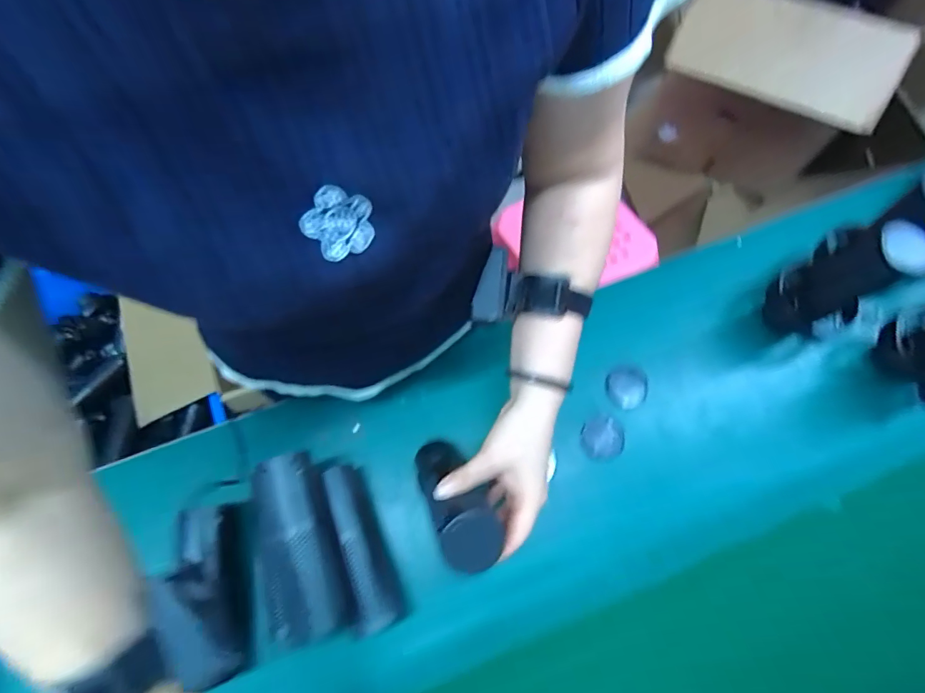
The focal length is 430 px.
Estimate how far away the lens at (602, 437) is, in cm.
51.4
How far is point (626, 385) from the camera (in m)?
0.54
